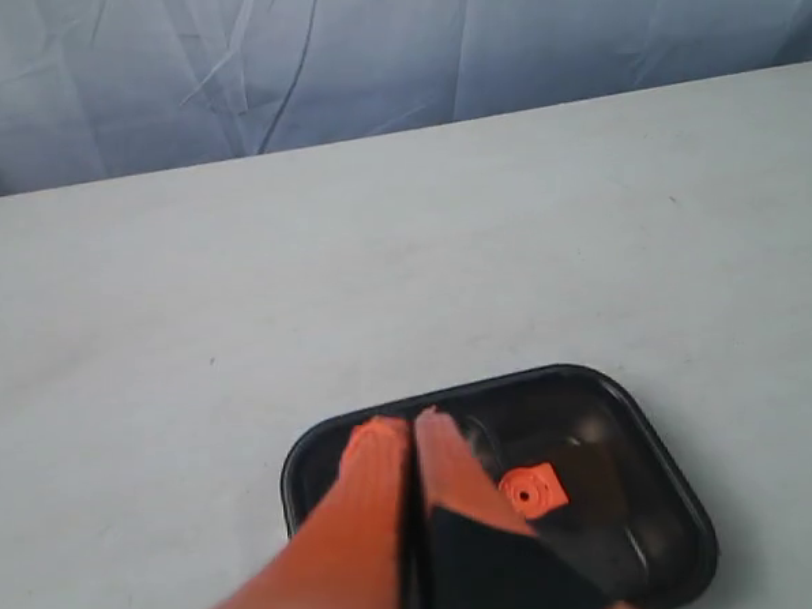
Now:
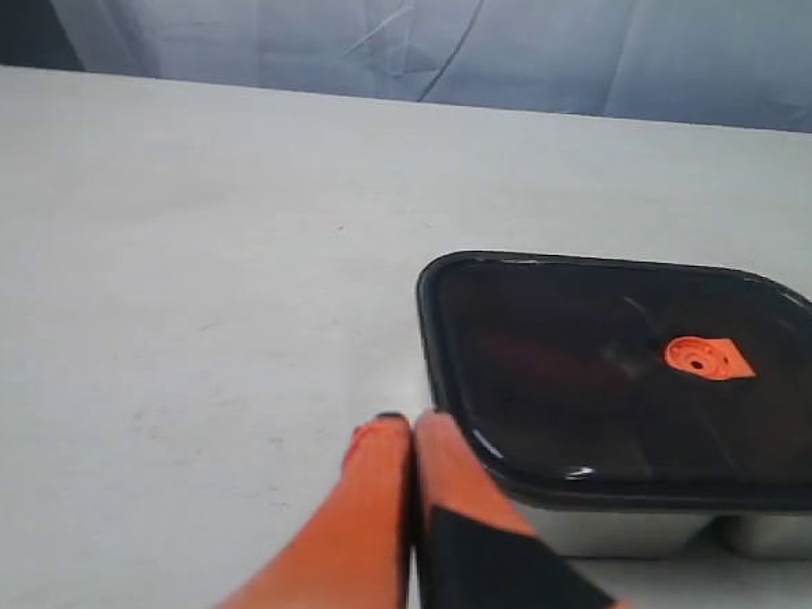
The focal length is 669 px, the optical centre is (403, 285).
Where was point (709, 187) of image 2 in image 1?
[553, 195]
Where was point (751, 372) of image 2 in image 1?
[565, 499]
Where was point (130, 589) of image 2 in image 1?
out of view
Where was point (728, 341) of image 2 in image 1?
[547, 465]
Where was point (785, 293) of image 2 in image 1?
[599, 381]
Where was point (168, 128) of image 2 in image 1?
[16, 270]
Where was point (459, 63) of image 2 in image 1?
[302, 88]
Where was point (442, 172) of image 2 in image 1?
[301, 250]
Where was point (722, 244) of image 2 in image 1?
[565, 270]
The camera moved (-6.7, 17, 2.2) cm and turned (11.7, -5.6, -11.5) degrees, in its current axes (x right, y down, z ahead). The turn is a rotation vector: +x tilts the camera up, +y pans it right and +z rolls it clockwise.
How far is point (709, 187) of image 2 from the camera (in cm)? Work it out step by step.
In image 1: (553, 195)
Lens distortion: small
With the camera's turn undone = (553, 195) rotated by (-11.7, 5.6, 11.5) degrees = (624, 370)
Disparity in y = 370 - 187 = 183 px
Pixels from centre = 370 - 285 = 85 px
Depth = (focal length * move down - pixels from centre * move ahead) / disparity = (669 * 17 - 85 * 2.2) / 183 = (11373 - 187) / 183 = 11186 / 183 = 61.1 cm
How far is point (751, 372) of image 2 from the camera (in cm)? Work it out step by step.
In image 1: (565, 499)
Lens distortion: small
With the camera's turn undone = (565, 499) rotated by (-11.7, 5.6, 11.5) degrees = (589, 711)
Disparity in y = 711 - 372 = 339 px
Pixels from centre = 711 - 285 = 426 px
Depth = (focal length * move down - pixels from centre * move ahead) / disparity = (669 * 17 - 426 * 2.2) / 339 = (11373 - 937.2) / 339 = 10435.8 / 339 = 30.8 cm
